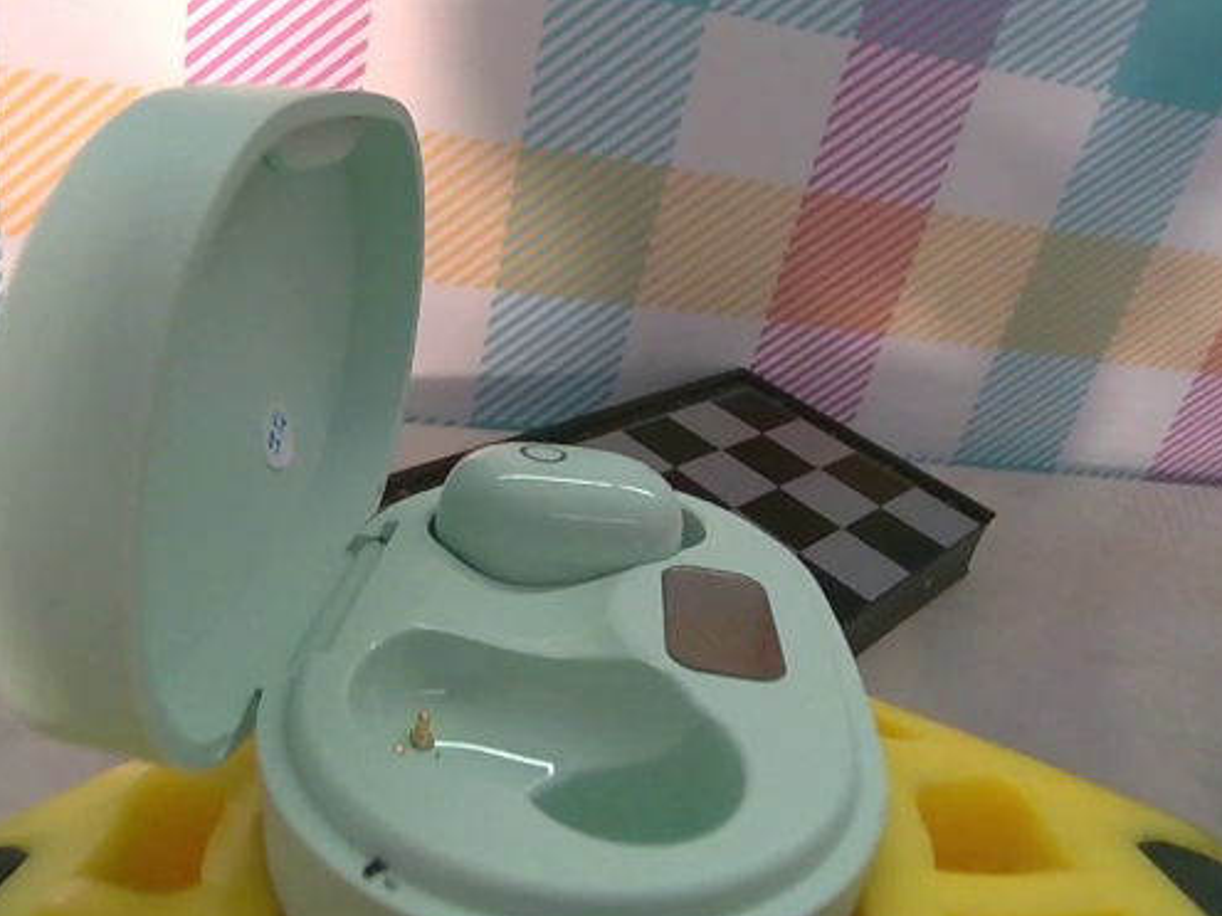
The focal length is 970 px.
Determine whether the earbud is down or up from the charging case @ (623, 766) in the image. Up
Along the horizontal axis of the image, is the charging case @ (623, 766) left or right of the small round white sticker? Right
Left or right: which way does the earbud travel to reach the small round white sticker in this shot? Left
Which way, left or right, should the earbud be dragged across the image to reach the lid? Left
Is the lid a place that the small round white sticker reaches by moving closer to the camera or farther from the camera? Closer
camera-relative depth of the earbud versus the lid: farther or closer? Farther
